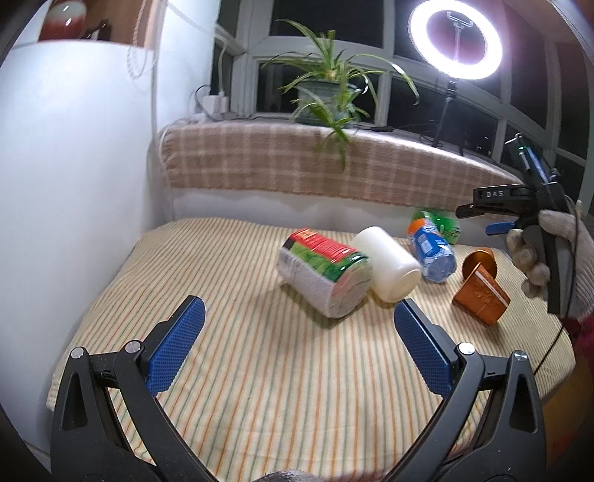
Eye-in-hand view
### What's farther from the viewpoint: the red-and-green cup at pixel (326, 276) or the white cup at pixel (386, 263)?
The white cup

### Out of the spot at (240, 184) and the striped mat at pixel (259, 371), which one is the farther away?
The spot at (240, 184)

### Give me the range from the camera to the spot at (126, 102).
Around 11 inches

### I want to know how far the spot at (326, 419) is from the camera.
Around 6 inches

### How far does the camera sit from the spot at (300, 428)?
Around 6 inches

### What is the distance between the camera and the spot at (240, 138)?
Around 16 inches

